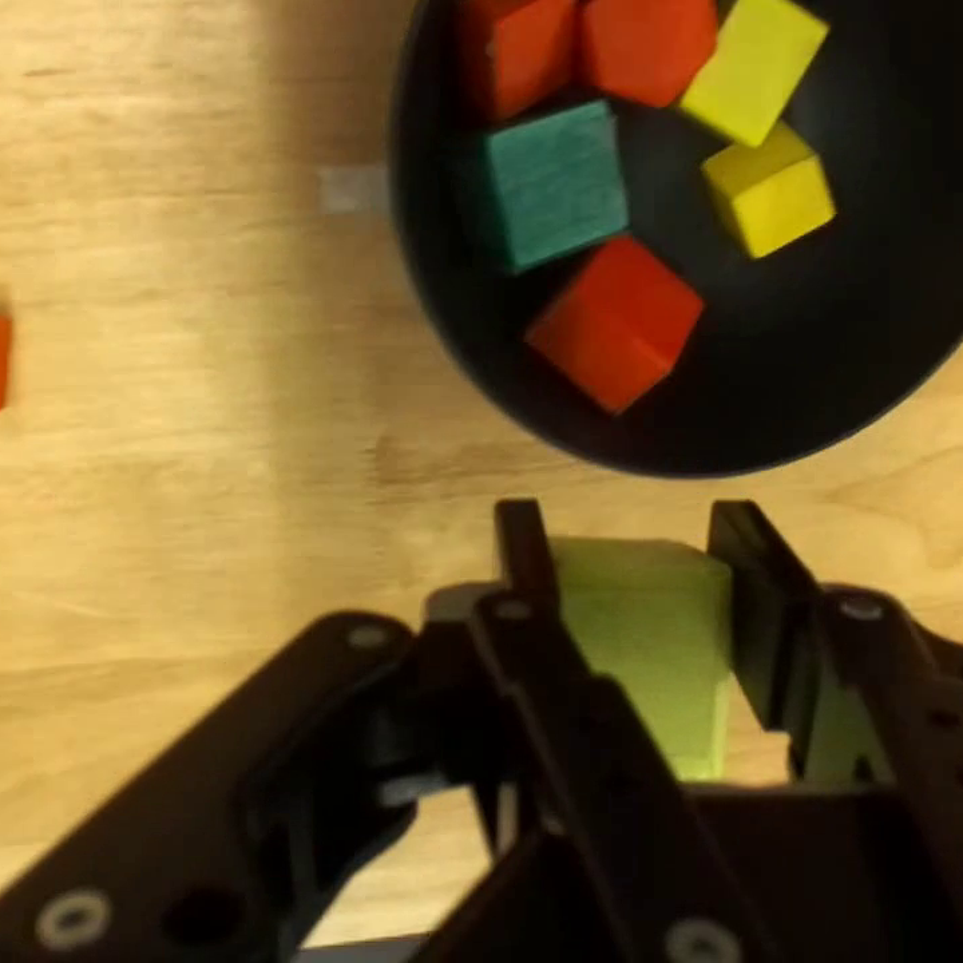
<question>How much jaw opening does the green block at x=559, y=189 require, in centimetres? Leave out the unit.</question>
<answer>4.1</answer>
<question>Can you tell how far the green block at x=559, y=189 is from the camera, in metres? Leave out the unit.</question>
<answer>0.271</answer>
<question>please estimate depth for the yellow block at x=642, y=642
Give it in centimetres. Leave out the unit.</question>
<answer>15.0</answer>
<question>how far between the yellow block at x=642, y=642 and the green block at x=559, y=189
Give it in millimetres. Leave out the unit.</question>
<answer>161</answer>
